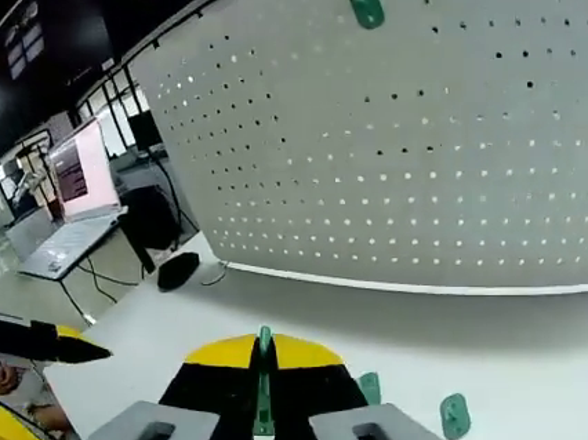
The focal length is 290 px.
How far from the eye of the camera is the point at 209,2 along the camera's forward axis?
118.14 inches

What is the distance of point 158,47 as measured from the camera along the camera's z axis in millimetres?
314

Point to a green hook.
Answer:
[264,381]

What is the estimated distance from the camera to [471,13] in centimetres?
15.6

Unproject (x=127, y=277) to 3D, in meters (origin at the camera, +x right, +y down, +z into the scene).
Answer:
(-1.484, 0.554, 2.307)

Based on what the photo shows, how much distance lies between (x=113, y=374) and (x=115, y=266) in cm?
272.9

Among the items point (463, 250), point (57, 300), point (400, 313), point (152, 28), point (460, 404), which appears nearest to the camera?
point (460, 404)

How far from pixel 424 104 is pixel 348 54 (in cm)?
8.0

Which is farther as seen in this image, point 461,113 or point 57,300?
point 57,300

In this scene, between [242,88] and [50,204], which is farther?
[50,204]

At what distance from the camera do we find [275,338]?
109 millimetres

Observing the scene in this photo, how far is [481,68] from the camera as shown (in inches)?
7.08

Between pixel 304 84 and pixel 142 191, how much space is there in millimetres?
2586

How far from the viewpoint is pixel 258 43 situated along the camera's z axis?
25.7cm

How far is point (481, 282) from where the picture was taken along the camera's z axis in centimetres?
28.5

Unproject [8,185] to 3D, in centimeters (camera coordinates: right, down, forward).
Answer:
(-495.5, -49.7, 325.8)

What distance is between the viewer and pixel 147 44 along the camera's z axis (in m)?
3.77

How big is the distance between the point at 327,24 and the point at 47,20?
63.8 centimetres
